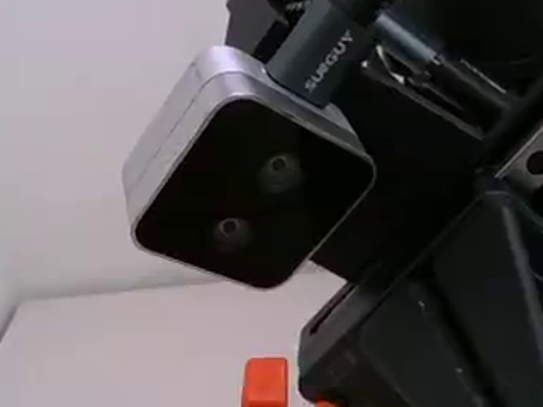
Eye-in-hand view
Of the spot at pixel (x=418, y=245) and the spot at pixel (x=67, y=223), the one sitting further away is the spot at pixel (x=67, y=223).
The spot at pixel (x=68, y=358) has a depth from the camera of eighty-four centimetres.
From where the picture was taken, the spot at pixel (x=452, y=0) is about twenty-one centimetres away.
Looking at the spot at pixel (x=221, y=39) and the spot at pixel (x=355, y=385), the camera sits closer to the spot at pixel (x=355, y=385).
